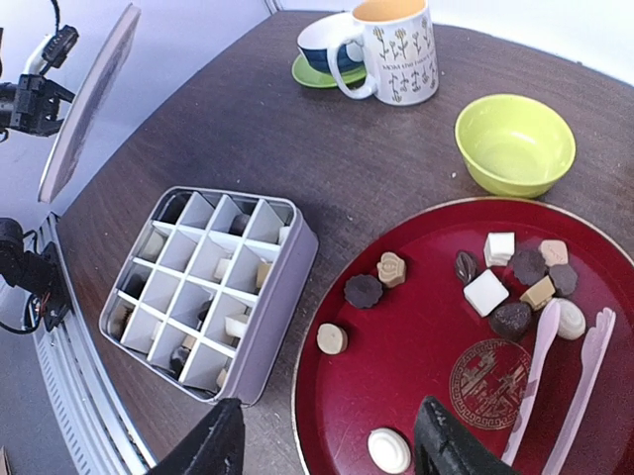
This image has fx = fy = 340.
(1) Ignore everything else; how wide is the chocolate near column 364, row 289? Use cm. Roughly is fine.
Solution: 3 cm
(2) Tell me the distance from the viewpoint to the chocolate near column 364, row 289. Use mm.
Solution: 264 mm
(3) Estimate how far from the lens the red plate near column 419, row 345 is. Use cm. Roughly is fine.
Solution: 24 cm
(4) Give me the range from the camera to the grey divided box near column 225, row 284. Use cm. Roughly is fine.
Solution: 27 cm
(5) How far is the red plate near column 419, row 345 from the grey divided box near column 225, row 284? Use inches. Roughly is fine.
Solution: 7 in
